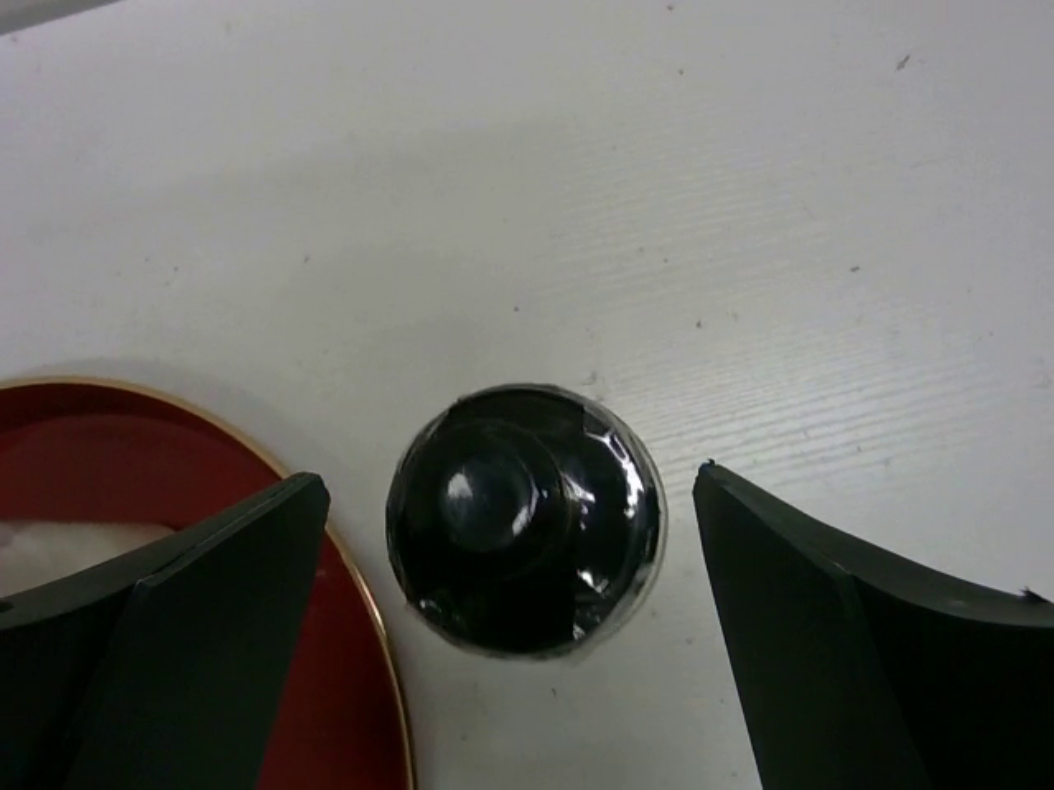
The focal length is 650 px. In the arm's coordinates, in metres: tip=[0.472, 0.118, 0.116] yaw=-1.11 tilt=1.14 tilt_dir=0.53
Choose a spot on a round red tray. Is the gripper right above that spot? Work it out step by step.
Round red tray: pixel (93, 448)
Spot straight below the gripper: (508, 484)
Gap right in the picture ~ -0.191 m
Gap up in the picture ~ 0.030 m
Picture right, in the arm's axes = (cos(yaw), sin(yaw)) = (cos(-1.11), sin(-1.11)) = (0.445, -0.896)
Picture up, in the arm's axes = (-sin(yaw), cos(yaw)) = (0.896, 0.445)
Move = gap right * picture right + gap up * picture up = -0.191 * (0.445, -0.896) + 0.030 * (0.896, 0.445) = (-0.058, 0.184) m
Target = tip + move = (0.472, 0.118) + (-0.058, 0.184) = (0.414, 0.302) m
Length of the move = sqrt((-0.058)**2 + 0.184**2) = 0.193 m
Lined up (within 0.02 m)? 0.193 >= 0.02, so no
